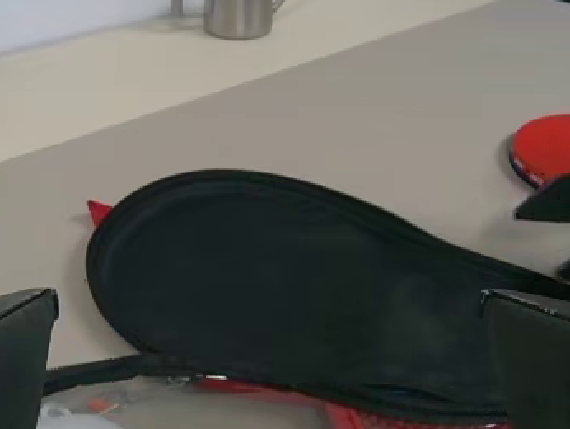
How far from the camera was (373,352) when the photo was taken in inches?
11.98

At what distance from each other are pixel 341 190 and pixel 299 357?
16.4cm

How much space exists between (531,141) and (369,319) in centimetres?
24.1

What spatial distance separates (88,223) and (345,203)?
0.159 meters

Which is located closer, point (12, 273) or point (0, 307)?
point (0, 307)

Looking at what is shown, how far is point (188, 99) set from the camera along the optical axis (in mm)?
558

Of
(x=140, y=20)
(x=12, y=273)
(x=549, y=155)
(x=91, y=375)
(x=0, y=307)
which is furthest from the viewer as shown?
(x=140, y=20)

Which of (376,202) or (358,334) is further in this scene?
(376,202)

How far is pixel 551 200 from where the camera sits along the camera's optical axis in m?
0.376

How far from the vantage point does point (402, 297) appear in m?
0.339

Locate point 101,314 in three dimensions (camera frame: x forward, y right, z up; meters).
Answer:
(0.312, -0.091, -0.050)

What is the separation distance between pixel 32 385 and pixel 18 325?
1.0cm

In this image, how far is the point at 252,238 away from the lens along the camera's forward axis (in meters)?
0.376

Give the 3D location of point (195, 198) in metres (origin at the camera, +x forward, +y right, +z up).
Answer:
(0.402, -0.056, 0.009)

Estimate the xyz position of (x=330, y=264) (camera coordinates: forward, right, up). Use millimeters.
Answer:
(360, 24, -28)

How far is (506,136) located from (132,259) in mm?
313

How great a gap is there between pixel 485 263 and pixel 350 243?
2.89 inches

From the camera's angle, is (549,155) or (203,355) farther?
(549,155)

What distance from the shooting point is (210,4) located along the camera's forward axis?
0.688m

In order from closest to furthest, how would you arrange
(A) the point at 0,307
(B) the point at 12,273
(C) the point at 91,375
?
1. (A) the point at 0,307
2. (C) the point at 91,375
3. (B) the point at 12,273

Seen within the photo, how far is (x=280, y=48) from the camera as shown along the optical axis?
67.4cm

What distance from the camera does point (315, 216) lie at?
0.395 metres

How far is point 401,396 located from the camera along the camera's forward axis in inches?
11.01
